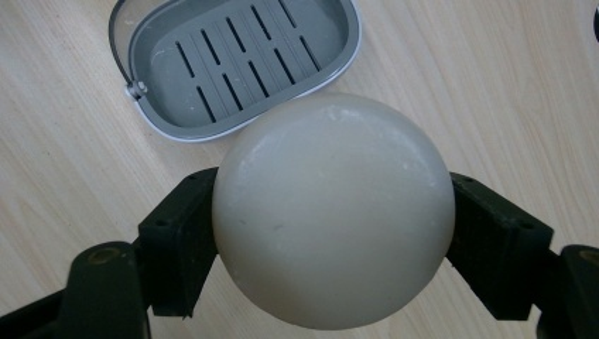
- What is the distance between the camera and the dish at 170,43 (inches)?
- 7.3 inches.
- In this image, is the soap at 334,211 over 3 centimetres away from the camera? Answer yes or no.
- Yes.
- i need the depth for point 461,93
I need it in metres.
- 0.229 metres.
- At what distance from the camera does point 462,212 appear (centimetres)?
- 8.4 centimetres.
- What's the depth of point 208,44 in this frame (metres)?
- 0.188 metres.
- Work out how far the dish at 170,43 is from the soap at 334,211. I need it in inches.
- 6.5 inches.
